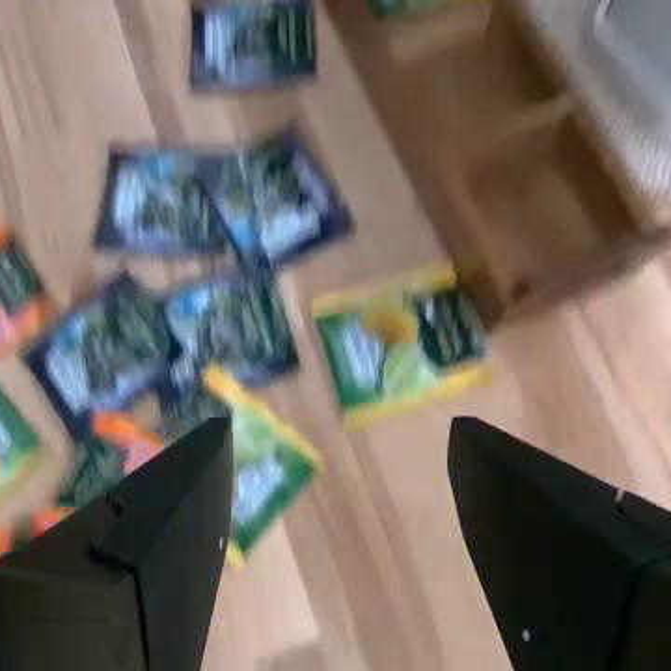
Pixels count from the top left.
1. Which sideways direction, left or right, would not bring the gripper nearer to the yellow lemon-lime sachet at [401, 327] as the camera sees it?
left
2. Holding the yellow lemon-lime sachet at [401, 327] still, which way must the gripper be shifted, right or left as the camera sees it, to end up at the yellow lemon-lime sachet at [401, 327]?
right
